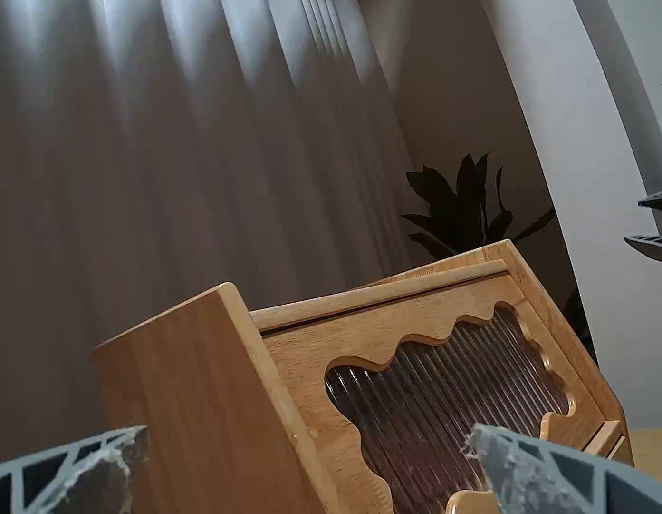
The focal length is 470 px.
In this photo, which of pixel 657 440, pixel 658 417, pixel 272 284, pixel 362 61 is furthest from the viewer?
pixel 362 61

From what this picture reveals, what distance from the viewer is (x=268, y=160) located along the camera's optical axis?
1606mm

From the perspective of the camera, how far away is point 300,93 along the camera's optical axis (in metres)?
1.822

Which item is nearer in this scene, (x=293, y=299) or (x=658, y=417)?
(x=658, y=417)

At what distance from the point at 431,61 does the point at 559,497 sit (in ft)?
7.810

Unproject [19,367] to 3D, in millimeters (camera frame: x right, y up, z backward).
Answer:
(-686, -231, -928)

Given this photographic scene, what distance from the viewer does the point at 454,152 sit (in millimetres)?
2135

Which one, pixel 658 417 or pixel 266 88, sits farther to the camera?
pixel 266 88

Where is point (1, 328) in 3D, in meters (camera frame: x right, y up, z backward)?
(-0.727, -0.145, -0.933)

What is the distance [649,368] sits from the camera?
1.055m

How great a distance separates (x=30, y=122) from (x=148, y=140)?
1.049 ft

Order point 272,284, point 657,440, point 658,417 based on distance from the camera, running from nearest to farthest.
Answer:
point 657,440, point 658,417, point 272,284

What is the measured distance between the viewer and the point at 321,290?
1543 mm

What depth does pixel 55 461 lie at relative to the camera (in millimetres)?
75

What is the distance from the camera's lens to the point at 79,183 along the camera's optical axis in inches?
45.99

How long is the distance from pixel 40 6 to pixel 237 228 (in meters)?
0.864

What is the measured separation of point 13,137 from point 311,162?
3.142 feet

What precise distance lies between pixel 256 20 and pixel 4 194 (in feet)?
3.776

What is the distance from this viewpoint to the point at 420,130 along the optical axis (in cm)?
225.0

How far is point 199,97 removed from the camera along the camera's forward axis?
4.975ft

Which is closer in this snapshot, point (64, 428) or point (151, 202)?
point (64, 428)

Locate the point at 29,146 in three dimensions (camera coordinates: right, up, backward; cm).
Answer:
(-76.1, 29.0, -111.0)

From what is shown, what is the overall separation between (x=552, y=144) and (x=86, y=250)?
48.01 inches
